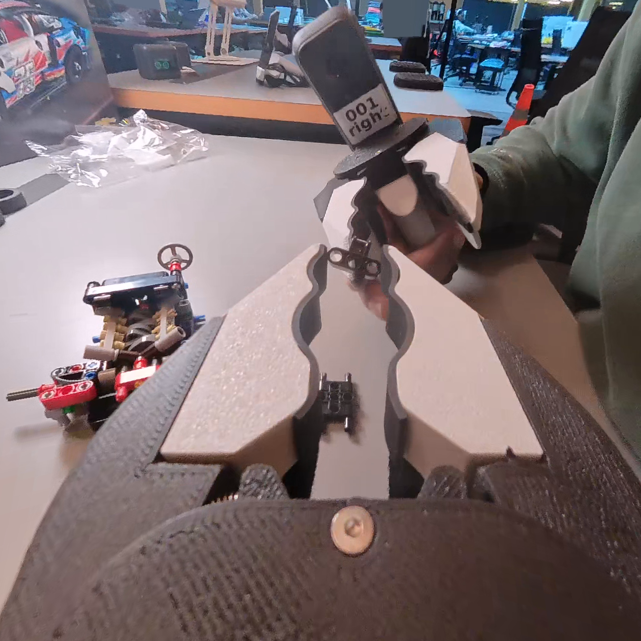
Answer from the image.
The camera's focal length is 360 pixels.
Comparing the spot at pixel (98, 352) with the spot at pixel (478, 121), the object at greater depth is the spot at pixel (478, 121).
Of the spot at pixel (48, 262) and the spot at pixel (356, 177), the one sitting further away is the spot at pixel (48, 262).
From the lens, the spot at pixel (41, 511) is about 192 millimeters away.
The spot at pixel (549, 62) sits 3341 millimeters from the camera.
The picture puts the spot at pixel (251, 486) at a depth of 63 millimeters.
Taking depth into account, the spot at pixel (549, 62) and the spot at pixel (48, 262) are 4864 millimeters apart.
